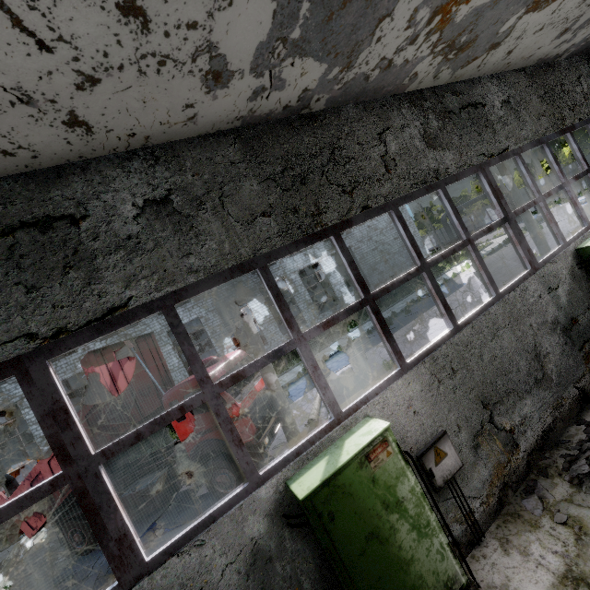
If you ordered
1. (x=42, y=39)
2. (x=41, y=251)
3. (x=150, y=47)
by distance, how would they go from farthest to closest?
1. (x=41, y=251)
2. (x=150, y=47)
3. (x=42, y=39)

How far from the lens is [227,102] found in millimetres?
3654

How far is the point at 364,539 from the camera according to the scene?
3234 millimetres

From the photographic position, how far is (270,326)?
28.2 m

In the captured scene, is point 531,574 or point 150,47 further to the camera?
point 531,574

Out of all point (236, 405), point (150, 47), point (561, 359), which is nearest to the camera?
point (150, 47)

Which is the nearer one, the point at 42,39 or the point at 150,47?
the point at 42,39

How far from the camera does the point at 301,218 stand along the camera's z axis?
14.0 ft

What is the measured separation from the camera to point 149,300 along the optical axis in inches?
133

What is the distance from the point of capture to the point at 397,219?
4984 millimetres

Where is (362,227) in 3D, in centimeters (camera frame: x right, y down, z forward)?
(791, -791, 3444)

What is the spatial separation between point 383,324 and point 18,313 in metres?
4.37

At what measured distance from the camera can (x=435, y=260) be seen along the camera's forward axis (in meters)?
5.11

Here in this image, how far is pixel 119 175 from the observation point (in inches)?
138

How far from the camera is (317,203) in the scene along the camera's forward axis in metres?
4.43

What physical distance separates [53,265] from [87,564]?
11.4 metres

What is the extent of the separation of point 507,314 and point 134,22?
6552mm

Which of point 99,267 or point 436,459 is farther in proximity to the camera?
point 436,459

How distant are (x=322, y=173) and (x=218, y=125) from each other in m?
1.61

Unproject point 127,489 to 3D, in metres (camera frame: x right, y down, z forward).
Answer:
(-5.27, 6.14, 9.30)

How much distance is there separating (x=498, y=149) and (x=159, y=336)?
25.1 m

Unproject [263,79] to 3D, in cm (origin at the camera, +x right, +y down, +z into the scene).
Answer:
(-39, -261, 358)

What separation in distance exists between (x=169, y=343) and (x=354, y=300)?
18892mm
